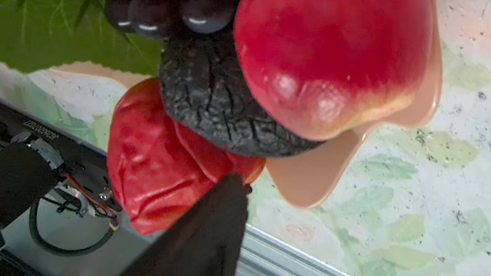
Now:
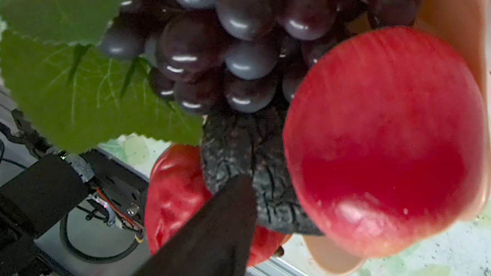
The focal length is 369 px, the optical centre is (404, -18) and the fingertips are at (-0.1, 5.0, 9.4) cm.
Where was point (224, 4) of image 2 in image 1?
out of view
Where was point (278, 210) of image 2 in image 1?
[238, 127]
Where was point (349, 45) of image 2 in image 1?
out of view
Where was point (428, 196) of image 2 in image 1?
[369, 63]
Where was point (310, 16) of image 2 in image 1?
out of view
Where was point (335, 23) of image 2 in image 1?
out of view
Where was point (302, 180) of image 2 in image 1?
[249, 59]
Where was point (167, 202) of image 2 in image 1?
[128, 136]
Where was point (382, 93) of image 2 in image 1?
out of view
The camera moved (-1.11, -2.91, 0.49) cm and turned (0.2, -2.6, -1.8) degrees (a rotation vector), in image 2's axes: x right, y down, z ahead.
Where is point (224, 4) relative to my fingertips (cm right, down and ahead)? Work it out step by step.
In image 1: out of view, so can't triangulate
Depth by eye: about 10.3 cm
Right of the camera = (x - centre x) * depth / focal length = (224 - 404) * 10.3 / 369 = -5.0 cm
Down from the camera = (y - centre y) * depth / focal length = (4 - (-18)) * 10.3 / 369 = 0.6 cm
Offset = (right, down, depth) - fingertips = (-5.0, 0.6, 10.3) - (-0.1, 5.0, 9.4) = (-4.9, -4.4, 0.9) cm
Is that point where the fingertips would close? no
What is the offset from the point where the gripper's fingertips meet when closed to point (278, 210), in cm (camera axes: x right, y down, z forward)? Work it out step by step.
In image 1: (238, 127)
Lens distortion: small
Without the rotation = (238, 127) rotated by (-0.2, 2.6, 1.8) degrees = (253, 121)
Parallax in y = 121 - 210 = -89 px
Pixels from centre = 121 - (-18) = 139 px
Depth = (focal length * move down - pixels from centre * move ahead) / parallax = (369 * (-2.91) - 139 * 0.49) / (-89) = (-1073.79 - 68.11) / (-89) = -1141.9 / (-89) = 12.8 cm
Right of the camera: about -4.3 cm
Down from the camera: about 7.4 cm
Offset = (right, down, depth) - fingertips = (-4.3, 7.4, 12.8) - (-0.1, 5.0, 9.4) = (-4.2, 2.4, 3.4) cm
Is that point where the fingertips would close? no
